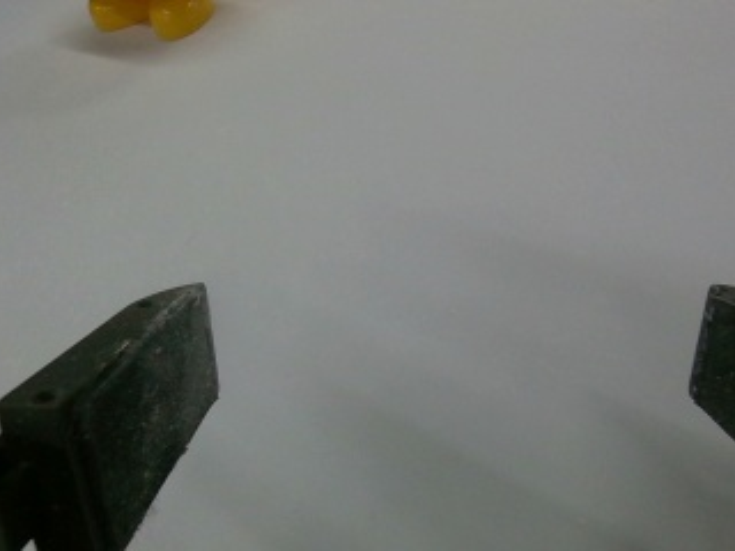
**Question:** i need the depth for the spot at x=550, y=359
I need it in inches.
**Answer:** Its depth is about 4.7 inches.

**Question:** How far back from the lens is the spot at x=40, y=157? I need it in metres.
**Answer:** That's 0.246 metres.

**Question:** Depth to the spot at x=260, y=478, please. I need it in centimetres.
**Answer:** The depth is 11.9 centimetres.

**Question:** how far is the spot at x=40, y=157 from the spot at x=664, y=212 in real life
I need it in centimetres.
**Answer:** Approximately 26.5 centimetres.

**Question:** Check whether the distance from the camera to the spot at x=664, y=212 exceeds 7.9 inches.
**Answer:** no

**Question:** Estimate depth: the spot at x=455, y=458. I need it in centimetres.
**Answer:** 11.0 centimetres or so.

